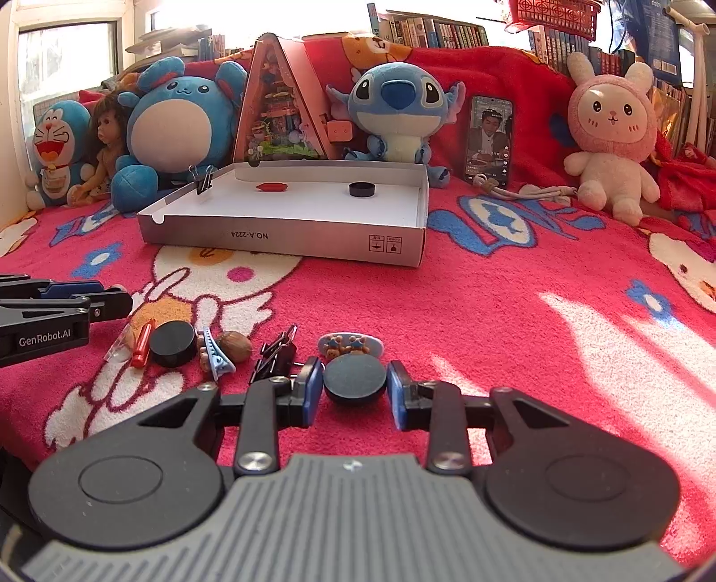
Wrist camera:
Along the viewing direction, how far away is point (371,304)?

23.7 centimeters

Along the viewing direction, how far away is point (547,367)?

17.7 centimeters

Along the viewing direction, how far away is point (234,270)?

27.3 centimeters

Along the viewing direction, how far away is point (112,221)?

38.7 centimeters

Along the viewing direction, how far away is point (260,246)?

29.2 centimeters

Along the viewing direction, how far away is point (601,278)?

26.1 centimeters

